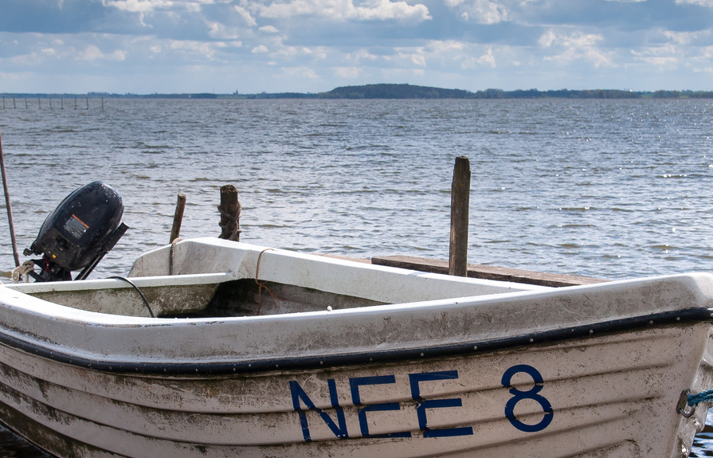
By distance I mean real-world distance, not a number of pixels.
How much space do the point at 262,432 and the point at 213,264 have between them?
3681mm

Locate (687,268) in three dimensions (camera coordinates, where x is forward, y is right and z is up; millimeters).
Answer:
(13462, 4883, -580)

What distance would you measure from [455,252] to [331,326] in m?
4.16

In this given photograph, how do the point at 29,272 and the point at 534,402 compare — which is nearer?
the point at 534,402

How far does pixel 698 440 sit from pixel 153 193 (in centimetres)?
2096

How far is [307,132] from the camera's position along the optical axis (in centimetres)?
7113

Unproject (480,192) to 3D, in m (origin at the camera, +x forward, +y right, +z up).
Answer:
(27.27, 3.64, 1.07)

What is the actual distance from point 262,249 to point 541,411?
4.14 metres

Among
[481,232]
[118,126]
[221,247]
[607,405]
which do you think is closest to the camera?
[607,405]

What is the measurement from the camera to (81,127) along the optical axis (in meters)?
76.4

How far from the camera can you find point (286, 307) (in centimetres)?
721

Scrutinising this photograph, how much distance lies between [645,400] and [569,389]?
311mm

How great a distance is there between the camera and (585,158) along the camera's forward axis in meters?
42.8

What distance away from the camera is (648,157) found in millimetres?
43810

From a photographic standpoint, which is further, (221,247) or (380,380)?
(221,247)

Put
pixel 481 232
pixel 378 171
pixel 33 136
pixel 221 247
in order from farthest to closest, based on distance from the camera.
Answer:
1. pixel 33 136
2. pixel 378 171
3. pixel 481 232
4. pixel 221 247

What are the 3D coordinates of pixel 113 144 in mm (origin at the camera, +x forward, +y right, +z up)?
(52177, -13050, 4507)

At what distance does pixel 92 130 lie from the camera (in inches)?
2833

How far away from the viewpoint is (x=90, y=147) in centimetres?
4884

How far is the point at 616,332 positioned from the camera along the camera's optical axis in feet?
11.6

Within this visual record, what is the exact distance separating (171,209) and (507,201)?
840 cm

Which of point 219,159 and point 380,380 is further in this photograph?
point 219,159

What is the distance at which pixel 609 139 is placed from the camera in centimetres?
6265
